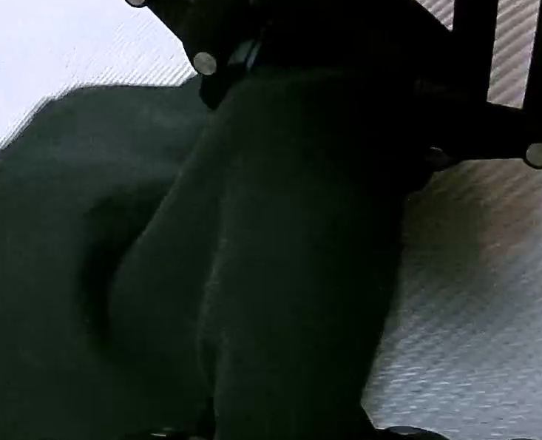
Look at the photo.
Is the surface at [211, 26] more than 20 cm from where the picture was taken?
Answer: no
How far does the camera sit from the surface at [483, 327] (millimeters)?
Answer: 159 mm
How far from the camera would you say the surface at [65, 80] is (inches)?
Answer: 13.3 in
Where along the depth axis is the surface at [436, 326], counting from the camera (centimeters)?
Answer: 16.6 cm
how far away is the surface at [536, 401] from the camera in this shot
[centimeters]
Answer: 14.4 cm
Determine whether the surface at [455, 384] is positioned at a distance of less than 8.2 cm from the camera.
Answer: no
